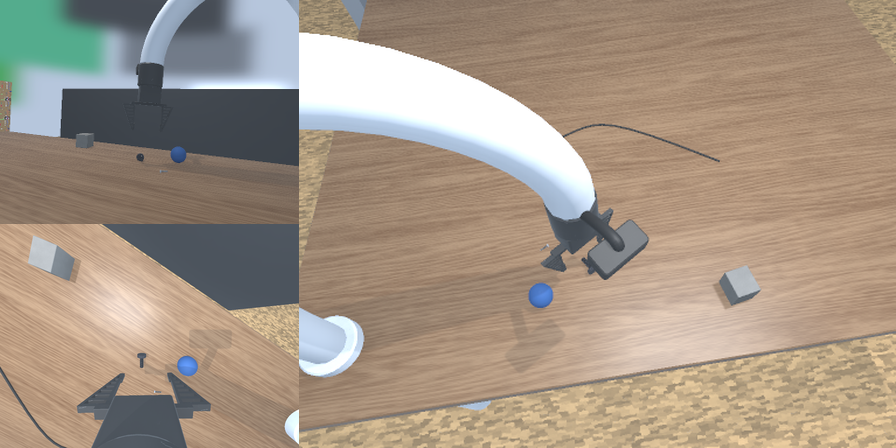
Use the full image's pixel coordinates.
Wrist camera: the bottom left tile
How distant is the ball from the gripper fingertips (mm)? 85 mm.
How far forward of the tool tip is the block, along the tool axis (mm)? 39 mm.
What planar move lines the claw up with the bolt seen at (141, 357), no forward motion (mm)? Left: 10 mm, then up: 4 mm.
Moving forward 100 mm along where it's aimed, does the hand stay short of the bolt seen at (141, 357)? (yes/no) No.
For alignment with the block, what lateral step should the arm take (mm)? Left: 153 mm.
